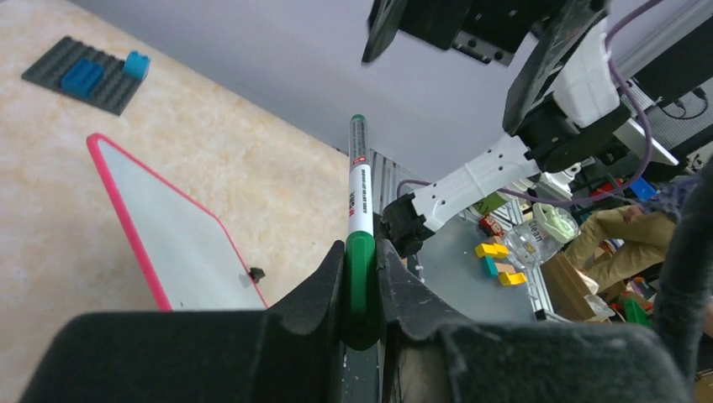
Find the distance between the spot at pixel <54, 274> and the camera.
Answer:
around 16.2 inches
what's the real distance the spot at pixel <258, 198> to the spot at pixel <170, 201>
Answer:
around 10.5 inches
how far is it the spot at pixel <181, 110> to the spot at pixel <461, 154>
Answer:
around 25.1 inches
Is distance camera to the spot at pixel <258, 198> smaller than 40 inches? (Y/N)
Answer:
Y
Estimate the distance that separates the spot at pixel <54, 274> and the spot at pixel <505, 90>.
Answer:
around 32.8 inches
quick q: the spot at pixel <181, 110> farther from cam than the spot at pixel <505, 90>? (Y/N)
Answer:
N
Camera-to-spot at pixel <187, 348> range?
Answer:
around 1.2 inches
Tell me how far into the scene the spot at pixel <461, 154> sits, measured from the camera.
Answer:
around 36.1 inches
